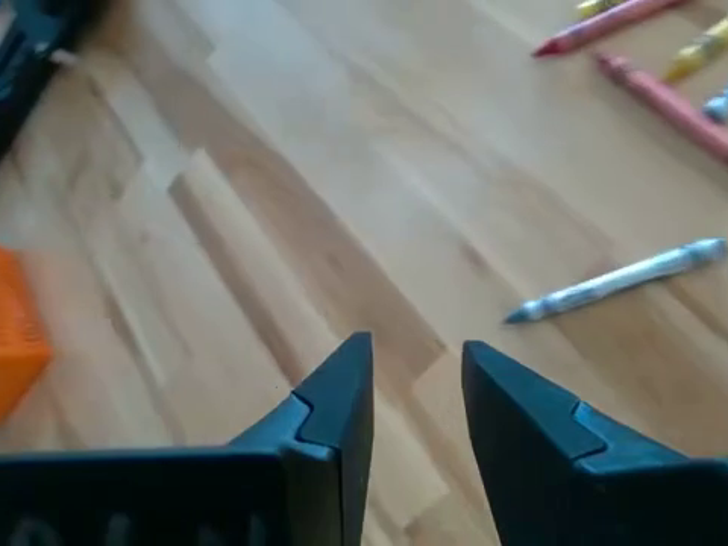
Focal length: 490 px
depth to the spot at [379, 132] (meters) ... 0.28
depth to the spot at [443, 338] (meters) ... 0.24
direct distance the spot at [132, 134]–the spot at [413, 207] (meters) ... 0.26
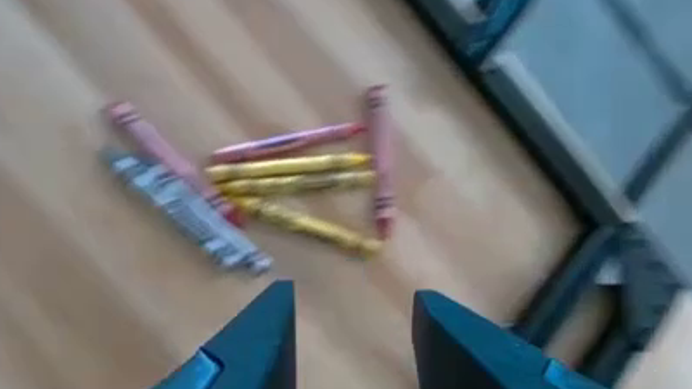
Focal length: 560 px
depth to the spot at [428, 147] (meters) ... 0.35
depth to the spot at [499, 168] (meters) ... 0.37
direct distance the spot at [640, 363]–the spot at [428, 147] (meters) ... 0.20
